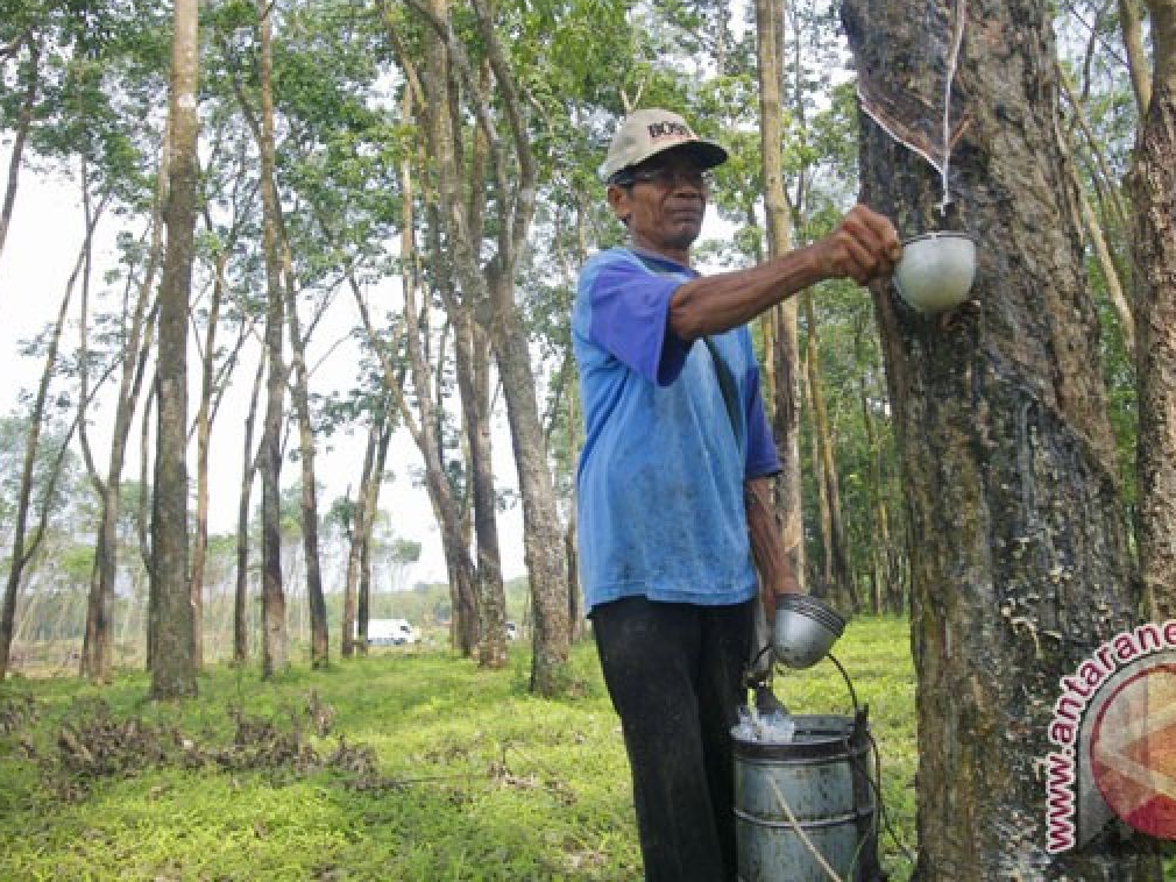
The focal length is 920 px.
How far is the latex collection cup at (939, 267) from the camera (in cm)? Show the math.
Edge pixels: (894, 272), (976, 272)
True size ≈ 14.0 cm
Size in the image = 976 − 894 = 82 px
Distance from the camera = focal length × true size ÷ size in the image = 920 × 14.0 ÷ 82 = 157.1 cm
